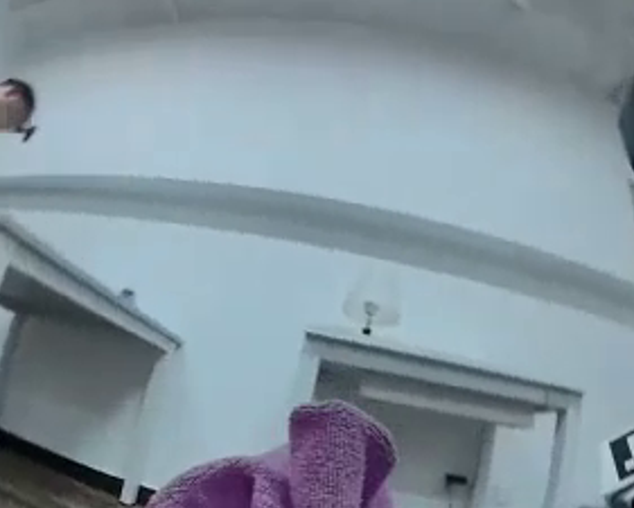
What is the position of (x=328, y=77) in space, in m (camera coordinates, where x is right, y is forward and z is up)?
(0.066, 1.937, 0.988)

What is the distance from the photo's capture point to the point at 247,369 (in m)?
1.307

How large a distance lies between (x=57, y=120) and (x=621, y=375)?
135.24 inches

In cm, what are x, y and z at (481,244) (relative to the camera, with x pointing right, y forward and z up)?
(72.9, 149.1, 6.6)

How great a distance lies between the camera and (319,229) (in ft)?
5.311

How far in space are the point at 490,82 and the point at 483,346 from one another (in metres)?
1.597

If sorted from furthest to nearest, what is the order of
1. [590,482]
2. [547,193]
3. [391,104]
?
[391,104] → [547,193] → [590,482]

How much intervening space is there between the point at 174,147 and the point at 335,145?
2.576 ft

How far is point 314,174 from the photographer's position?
159.3cm

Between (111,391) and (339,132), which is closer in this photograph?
(111,391)

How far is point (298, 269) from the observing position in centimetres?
151.8

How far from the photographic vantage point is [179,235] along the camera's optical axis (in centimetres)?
161.9

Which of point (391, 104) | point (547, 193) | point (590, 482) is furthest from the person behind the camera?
point (391, 104)

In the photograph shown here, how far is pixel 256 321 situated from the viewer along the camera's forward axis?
1.404 meters

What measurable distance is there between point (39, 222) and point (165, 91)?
1041mm

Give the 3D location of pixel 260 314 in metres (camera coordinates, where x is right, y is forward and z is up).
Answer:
(-0.238, 1.419, -0.250)

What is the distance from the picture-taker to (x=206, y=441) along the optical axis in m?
1.164

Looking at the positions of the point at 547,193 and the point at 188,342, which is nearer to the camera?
the point at 188,342

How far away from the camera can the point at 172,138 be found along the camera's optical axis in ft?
5.699

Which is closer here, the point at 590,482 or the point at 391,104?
the point at 590,482

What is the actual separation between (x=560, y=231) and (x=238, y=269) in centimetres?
151.2

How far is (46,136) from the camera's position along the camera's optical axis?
1849 mm

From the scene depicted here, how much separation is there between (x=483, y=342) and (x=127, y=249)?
67.31 inches
